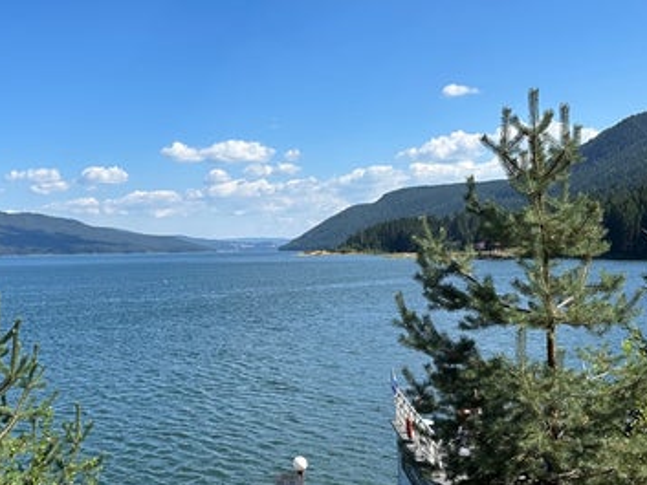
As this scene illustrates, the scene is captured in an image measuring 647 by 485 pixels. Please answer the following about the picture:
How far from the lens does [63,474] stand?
38.6 feet

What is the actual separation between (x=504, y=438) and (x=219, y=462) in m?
17.1

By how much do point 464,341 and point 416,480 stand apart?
851 cm

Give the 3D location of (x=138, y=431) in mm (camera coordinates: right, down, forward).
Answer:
(-7771, 7949, 30223)

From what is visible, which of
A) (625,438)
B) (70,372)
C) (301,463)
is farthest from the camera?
(70,372)

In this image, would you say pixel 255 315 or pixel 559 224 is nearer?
pixel 559 224

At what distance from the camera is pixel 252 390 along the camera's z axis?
126 feet

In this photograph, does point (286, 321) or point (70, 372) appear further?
point (286, 321)

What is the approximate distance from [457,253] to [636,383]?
3.20 m

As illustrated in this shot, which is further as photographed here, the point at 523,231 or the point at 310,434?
the point at 310,434

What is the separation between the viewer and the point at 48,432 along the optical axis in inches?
464

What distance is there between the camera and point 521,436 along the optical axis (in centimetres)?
1123

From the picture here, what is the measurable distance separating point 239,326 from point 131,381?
26906 millimetres

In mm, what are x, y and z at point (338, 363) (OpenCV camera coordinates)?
(798, 7456, 46117)

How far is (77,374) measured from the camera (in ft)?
140

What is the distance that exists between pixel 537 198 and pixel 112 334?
179 ft

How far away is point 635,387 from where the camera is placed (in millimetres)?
11863

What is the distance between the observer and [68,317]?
248 feet

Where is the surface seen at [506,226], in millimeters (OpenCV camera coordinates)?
(2806, -258, 12090)

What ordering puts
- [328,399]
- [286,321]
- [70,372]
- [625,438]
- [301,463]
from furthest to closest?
[286,321]
[70,372]
[328,399]
[301,463]
[625,438]

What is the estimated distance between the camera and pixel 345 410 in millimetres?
33708

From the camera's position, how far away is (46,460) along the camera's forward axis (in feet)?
38.1

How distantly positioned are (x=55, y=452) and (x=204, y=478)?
13798 millimetres
